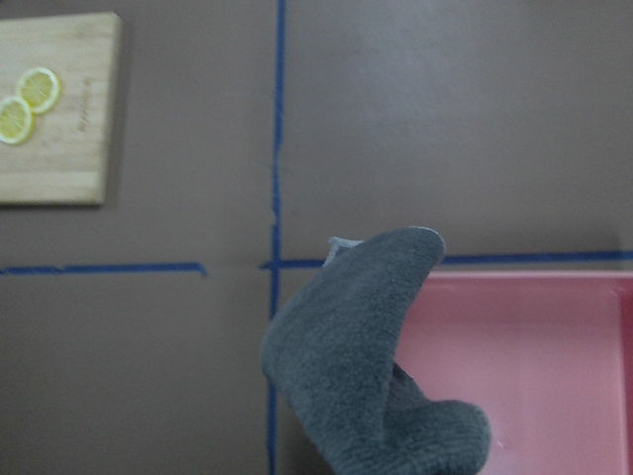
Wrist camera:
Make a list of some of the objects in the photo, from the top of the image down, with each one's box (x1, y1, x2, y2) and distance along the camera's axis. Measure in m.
1. wooden cutting board: [0, 13, 122, 205]; 0.547 m
2. lemon slice: [16, 67, 61, 115]; 0.561 m
3. lemon slice: [0, 96, 35, 144]; 0.560 m
4. pink plastic tray: [397, 272, 633, 475]; 0.454 m

